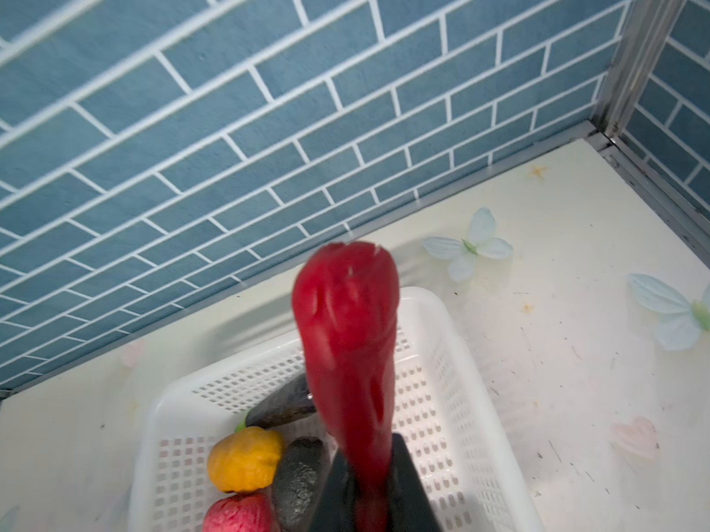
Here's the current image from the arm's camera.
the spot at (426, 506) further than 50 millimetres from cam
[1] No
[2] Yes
[2] Yes
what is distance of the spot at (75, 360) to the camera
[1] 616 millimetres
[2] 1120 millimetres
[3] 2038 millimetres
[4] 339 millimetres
[1] 616 millimetres
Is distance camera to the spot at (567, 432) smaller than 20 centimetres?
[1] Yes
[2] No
[2] No
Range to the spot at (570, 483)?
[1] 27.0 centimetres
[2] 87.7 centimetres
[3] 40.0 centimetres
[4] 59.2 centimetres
[1] 27.0 centimetres
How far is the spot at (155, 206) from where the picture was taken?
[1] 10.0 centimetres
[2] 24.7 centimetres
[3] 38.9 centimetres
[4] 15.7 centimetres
[3] 38.9 centimetres
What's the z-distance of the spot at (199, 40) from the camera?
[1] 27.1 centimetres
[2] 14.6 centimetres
[1] 27.1 centimetres
